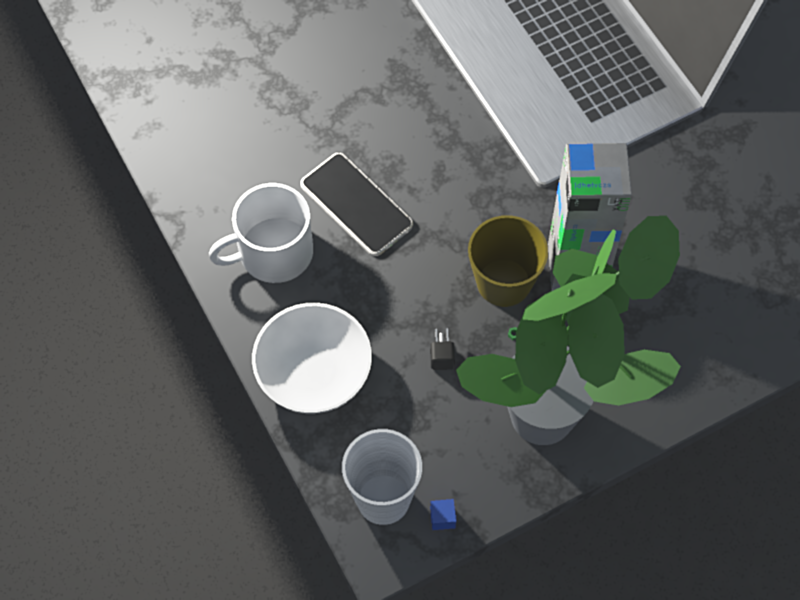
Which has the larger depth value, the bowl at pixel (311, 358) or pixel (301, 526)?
pixel (301, 526)
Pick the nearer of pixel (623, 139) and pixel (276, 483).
pixel (623, 139)
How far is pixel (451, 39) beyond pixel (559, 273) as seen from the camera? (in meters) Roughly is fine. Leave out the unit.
0.3
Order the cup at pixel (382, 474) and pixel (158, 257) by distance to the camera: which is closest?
cup at pixel (382, 474)
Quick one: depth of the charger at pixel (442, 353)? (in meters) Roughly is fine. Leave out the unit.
1.7
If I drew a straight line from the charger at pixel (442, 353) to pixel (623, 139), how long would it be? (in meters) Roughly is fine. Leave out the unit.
0.4
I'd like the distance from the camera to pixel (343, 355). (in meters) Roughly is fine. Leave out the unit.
1.8
